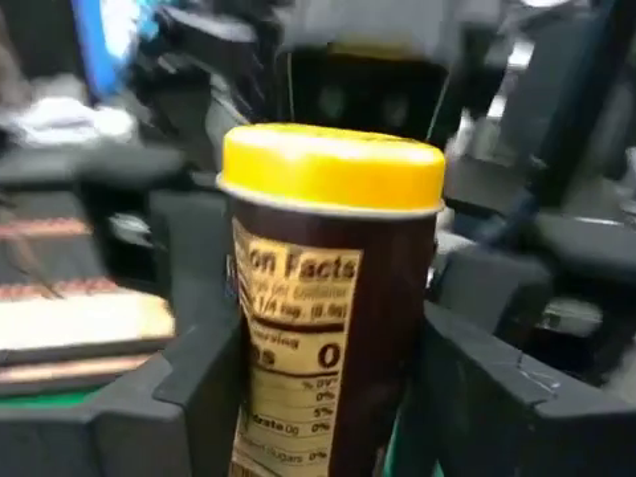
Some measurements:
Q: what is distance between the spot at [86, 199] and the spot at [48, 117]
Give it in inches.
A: 35.0
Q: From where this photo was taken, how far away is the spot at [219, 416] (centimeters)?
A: 7.4
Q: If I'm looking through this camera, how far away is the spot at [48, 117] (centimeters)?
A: 84.7
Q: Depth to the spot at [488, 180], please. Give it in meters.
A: 1.622
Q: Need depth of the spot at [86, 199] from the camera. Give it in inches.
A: 5.5
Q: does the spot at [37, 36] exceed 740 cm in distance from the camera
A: No.
